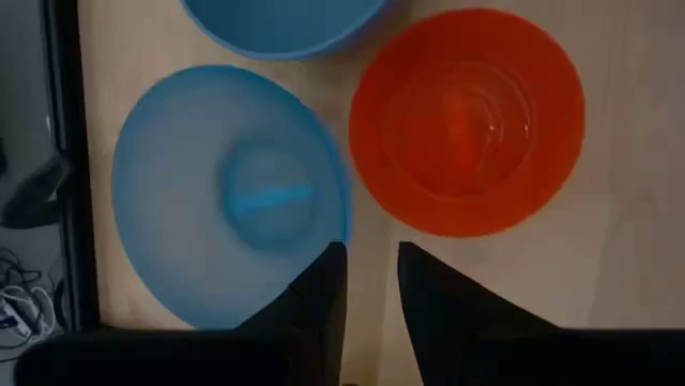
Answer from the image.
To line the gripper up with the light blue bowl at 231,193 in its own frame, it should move 0.104 meters to the left and 0.040 meters down.
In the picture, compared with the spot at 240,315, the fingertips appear higher.
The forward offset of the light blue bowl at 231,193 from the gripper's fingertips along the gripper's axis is 0.172 meters.
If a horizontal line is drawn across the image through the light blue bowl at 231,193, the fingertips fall below it.
